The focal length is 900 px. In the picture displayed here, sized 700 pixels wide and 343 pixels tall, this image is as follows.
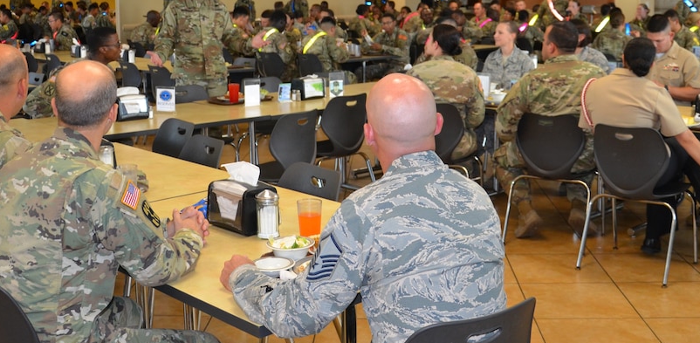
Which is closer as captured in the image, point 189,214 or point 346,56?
point 189,214

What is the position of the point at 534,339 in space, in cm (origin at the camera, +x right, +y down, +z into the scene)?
(75, 68, 366)

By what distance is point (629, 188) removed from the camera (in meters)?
4.36

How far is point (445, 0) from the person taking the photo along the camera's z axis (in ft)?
59.4

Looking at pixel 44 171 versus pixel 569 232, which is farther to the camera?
pixel 569 232

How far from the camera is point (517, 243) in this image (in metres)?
5.03

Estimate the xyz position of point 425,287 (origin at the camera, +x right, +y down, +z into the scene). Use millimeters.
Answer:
(154, 236, 1836)

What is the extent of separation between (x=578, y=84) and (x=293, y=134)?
1.54 m

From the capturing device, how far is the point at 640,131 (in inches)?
167

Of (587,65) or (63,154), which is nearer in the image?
(63,154)

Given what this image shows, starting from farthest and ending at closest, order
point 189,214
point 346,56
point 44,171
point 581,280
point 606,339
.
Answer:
1. point 346,56
2. point 581,280
3. point 606,339
4. point 189,214
5. point 44,171

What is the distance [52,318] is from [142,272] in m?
0.23

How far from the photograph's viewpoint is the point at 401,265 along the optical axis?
6.04 feet

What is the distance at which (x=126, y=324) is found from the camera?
2.35 metres

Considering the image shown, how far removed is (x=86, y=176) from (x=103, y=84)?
296mm

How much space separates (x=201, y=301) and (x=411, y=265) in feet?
1.98

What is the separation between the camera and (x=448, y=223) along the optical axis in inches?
73.0

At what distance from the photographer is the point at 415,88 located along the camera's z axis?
2.01 metres

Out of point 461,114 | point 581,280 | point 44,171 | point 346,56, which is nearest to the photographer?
point 44,171

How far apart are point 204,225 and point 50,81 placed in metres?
2.44

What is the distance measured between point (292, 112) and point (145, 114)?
33.9 inches

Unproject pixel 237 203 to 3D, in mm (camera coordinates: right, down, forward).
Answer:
(-331, 95, 2652)

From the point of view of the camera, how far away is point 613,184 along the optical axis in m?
4.39
